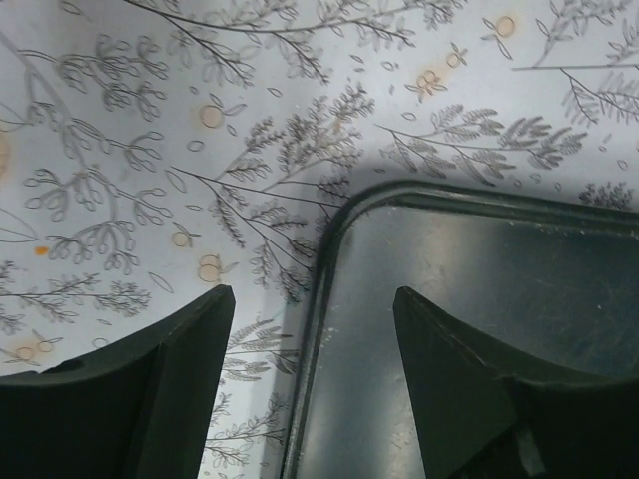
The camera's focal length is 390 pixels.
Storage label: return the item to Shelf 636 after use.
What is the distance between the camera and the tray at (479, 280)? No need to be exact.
211 mm
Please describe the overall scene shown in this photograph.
A dark, glossy object with a raised rim and a rounded corner, resembling a tray, rests on a pale surface printed with branches, leaves and small round shapes. Two black gripper fingers extend into the view from the bottom edge. No other objects are clearly visible.
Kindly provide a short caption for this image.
A robotic gripper hovers above the rounded corner of a dark, rimmed object on a botanical-patterned surface.
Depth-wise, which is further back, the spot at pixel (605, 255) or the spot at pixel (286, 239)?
the spot at pixel (605, 255)
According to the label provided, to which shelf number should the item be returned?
Shelf 636
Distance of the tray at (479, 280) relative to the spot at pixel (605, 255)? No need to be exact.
81 mm
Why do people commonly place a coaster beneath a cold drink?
A coaster absorbs or catches condensation and so protects the table from water marks.
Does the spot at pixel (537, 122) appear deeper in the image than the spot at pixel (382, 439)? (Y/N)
N
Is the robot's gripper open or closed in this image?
Open
